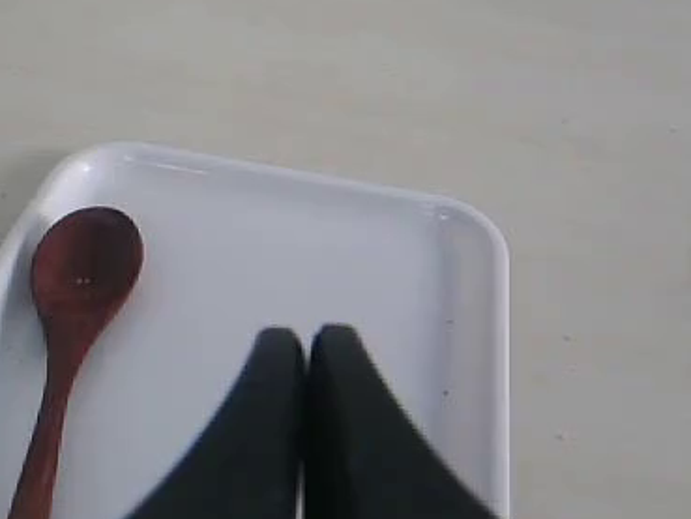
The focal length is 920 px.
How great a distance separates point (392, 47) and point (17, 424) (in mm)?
319

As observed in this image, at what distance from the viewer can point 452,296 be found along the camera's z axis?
0.39m

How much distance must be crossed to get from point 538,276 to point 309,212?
0.10 metres

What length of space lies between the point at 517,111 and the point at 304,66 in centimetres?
12.2

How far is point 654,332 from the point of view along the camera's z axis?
15.50 inches

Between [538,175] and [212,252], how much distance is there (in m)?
0.17

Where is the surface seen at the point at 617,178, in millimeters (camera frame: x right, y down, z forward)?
(137, -41, 470)

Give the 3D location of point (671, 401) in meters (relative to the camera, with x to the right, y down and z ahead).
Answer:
(0.124, 0.053, 0.368)

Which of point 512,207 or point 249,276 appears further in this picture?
point 512,207

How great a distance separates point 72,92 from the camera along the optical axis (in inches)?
18.57

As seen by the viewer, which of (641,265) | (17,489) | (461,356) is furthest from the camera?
(641,265)

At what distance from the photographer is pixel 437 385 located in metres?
0.36

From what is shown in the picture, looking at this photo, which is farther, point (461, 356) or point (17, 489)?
point (461, 356)

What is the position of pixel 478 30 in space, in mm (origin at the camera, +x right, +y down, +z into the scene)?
(84, -144, 572)

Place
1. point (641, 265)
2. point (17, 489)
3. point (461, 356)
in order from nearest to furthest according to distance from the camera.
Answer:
point (17, 489) → point (461, 356) → point (641, 265)

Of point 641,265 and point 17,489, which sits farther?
point 641,265

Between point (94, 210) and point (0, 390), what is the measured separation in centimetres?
8.2

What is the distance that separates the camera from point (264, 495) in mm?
80

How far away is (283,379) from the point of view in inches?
3.98

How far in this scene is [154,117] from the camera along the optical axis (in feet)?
1.52

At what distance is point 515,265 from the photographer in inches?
16.31

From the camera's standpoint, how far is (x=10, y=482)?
30.7cm

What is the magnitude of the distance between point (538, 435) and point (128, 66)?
0.29 metres
